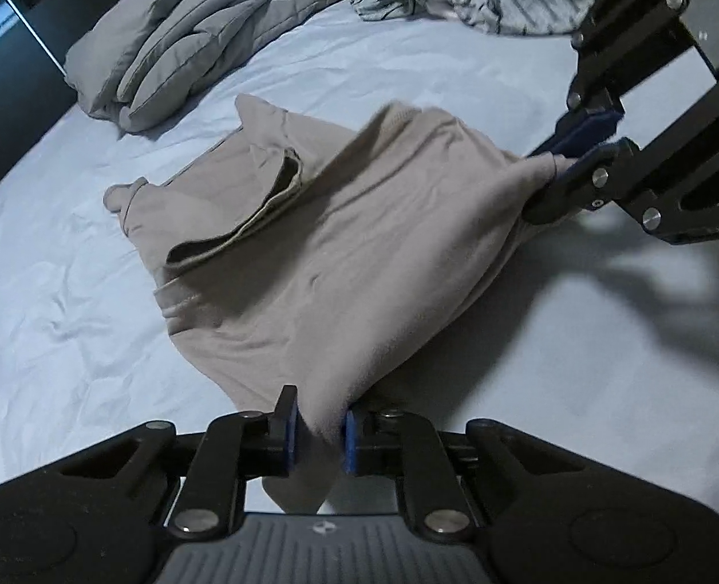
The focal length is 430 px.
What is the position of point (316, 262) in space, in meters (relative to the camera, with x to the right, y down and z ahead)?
(-0.021, -0.015, 0.215)

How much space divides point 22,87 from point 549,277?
252.3cm

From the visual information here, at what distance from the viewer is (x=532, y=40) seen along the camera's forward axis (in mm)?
335

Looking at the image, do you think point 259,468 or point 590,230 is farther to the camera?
point 590,230

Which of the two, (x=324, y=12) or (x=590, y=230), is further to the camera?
(x=324, y=12)

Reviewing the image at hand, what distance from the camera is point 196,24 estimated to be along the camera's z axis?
0.535 metres

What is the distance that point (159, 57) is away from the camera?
1.714 ft

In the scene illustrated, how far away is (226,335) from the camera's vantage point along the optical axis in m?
0.203

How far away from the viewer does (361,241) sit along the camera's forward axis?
0.705ft

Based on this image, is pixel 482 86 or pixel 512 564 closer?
pixel 512 564

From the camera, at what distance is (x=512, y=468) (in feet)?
0.241

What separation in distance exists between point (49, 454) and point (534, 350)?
329 millimetres

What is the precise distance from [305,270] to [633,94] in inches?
10.98

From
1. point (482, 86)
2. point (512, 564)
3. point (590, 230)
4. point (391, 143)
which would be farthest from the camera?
point (482, 86)

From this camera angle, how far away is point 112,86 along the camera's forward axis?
541 millimetres

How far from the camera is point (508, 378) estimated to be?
176mm

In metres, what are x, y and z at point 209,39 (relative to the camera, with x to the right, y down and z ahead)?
(-0.215, -0.375, 0.523)

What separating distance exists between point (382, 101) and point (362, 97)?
0.027 m

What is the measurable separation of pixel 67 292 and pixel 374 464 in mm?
394

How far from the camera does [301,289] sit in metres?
0.202

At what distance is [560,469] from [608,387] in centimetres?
10.2

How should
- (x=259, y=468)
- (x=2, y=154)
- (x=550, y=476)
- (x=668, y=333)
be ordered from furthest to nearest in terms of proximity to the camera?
(x=2, y=154) > (x=668, y=333) > (x=259, y=468) > (x=550, y=476)

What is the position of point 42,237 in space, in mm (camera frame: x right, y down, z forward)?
(-454, -81, 488)
